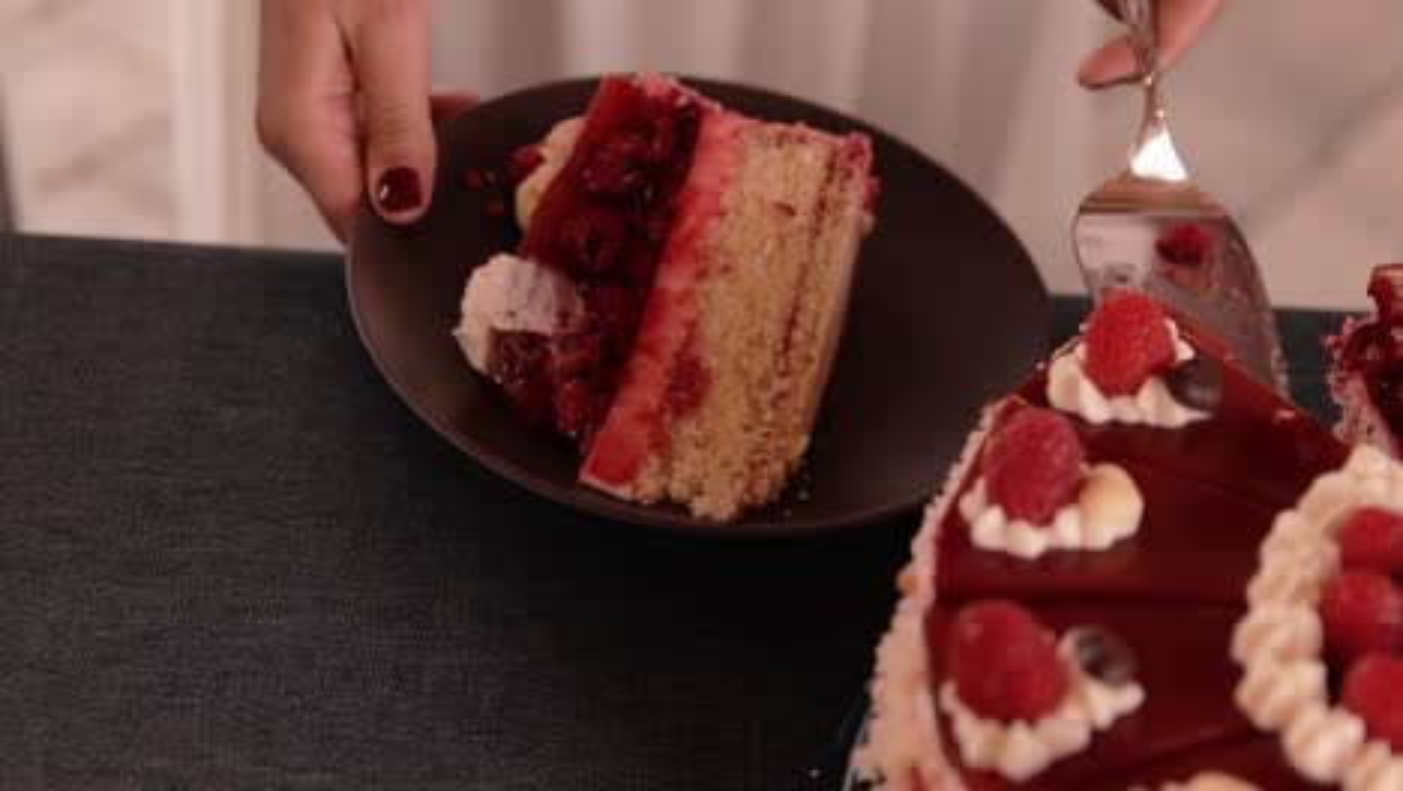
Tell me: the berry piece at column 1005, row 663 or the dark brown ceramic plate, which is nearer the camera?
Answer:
the berry piece
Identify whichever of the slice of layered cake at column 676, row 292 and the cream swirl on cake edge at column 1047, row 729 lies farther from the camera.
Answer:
the slice of layered cake
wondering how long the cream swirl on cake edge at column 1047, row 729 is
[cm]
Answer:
4.0 centimeters
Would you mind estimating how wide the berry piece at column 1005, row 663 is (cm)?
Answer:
2.3 centimeters
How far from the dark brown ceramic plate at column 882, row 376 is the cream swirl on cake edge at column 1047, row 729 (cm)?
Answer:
23.2 centimeters
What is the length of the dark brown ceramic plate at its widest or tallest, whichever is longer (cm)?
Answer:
20.2 centimeters
